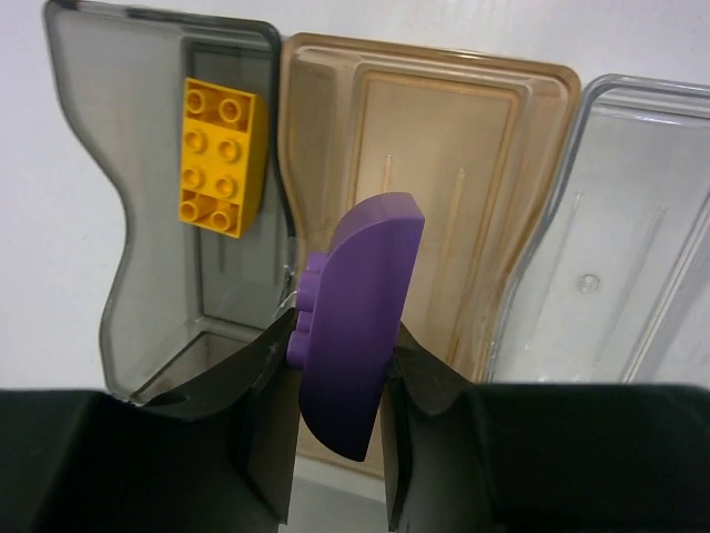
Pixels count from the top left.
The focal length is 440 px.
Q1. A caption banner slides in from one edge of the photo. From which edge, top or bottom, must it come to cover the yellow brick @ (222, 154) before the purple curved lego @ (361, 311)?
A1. Top

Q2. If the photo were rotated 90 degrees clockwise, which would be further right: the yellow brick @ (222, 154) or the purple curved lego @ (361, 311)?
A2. The yellow brick

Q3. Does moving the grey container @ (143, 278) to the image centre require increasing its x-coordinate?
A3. Yes

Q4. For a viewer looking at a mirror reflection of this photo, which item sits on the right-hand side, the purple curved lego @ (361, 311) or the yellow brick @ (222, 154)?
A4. The yellow brick

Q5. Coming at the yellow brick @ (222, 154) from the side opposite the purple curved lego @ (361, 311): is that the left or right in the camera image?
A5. Left

